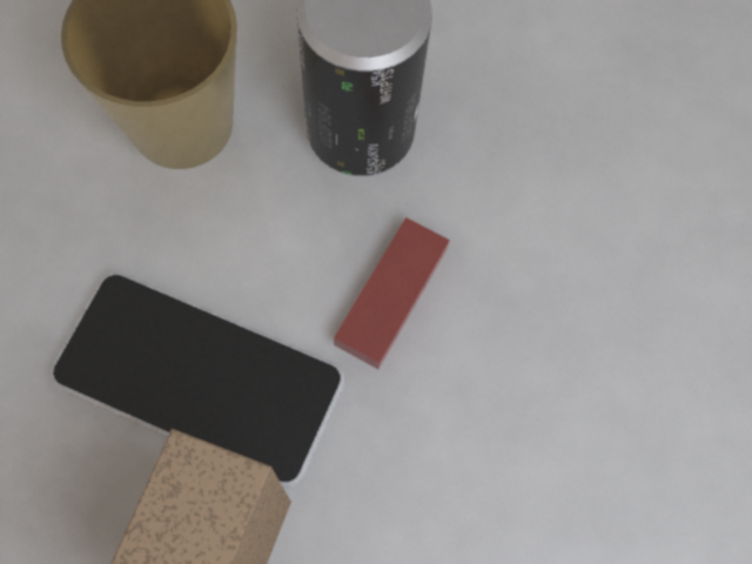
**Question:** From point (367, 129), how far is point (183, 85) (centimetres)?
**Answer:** 13.9

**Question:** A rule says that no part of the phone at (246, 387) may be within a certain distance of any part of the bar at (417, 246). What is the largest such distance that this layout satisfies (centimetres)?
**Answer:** 1.0

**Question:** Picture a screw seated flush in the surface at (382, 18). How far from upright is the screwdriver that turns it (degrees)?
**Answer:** 0

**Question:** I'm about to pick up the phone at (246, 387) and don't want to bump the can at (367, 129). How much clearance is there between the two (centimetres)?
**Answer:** 10.8

